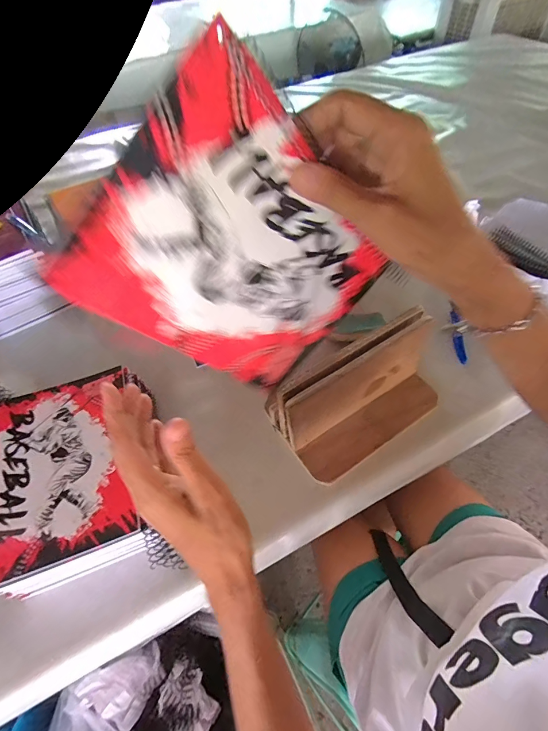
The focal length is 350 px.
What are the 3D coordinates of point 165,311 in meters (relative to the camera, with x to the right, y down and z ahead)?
(-0.069, -0.034, 0.223)

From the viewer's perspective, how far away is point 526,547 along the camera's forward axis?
463 millimetres

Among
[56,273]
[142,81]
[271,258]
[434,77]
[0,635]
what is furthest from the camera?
[142,81]

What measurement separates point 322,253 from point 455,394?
1.000ft

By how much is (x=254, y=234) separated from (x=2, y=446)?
357 mm

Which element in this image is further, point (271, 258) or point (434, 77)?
point (434, 77)

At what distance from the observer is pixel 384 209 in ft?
0.63

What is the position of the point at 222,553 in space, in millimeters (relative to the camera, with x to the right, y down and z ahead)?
(-35, 127, 241)

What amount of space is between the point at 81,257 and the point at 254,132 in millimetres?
110

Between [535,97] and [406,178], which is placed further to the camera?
[535,97]

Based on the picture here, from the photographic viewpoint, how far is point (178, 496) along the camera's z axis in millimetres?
241

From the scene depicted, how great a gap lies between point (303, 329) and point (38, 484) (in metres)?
0.30

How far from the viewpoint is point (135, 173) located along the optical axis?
169 millimetres

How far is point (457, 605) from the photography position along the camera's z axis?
36.6cm

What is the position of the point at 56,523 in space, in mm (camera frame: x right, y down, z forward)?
(-201, 145, 332)

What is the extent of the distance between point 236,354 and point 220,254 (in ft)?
0.27

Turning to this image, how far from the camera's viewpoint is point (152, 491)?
237 mm

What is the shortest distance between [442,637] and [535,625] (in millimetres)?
139

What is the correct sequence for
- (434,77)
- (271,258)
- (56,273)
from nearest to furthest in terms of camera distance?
(56,273) < (271,258) < (434,77)

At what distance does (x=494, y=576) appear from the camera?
37.7 centimetres

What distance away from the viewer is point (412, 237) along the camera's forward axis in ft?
0.62

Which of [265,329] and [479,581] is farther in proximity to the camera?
[479,581]

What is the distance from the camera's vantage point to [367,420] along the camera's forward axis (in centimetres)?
43.2
